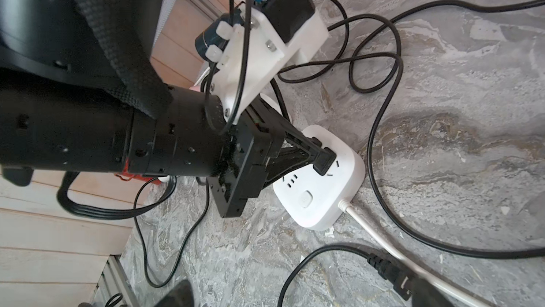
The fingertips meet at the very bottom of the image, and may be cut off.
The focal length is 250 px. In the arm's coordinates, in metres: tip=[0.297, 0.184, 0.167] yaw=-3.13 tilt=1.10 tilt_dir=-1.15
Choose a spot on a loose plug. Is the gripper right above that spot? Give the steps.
Loose plug: at (387, 271)
Going straight down, the gripper lands at: (422, 296)
Error right in the image ≈ -0.020 m
Error up in the image ≈ 0.017 m
Image right, in the arm's axes = (cos(yaw), sin(yaw)) = (cos(-3.13), sin(-3.13)) = (-1.000, -0.012)
Image up, in the arm's axes = (-sin(yaw), cos(yaw)) = (0.012, -1.000)
Move = error right * image right + error up * image up = -0.020 * (-1.000, -0.012) + 0.017 * (0.012, -1.000) = (0.020, -0.017) m
Target = tip + move = (0.297, 0.184) + (0.020, -0.017) = (0.317, 0.167) m
Distance to move = sqrt(0.020^2 + (-0.017)^2) = 0.026 m
Lined up (within 0.02 m)? 0.026 >= 0.02, so no
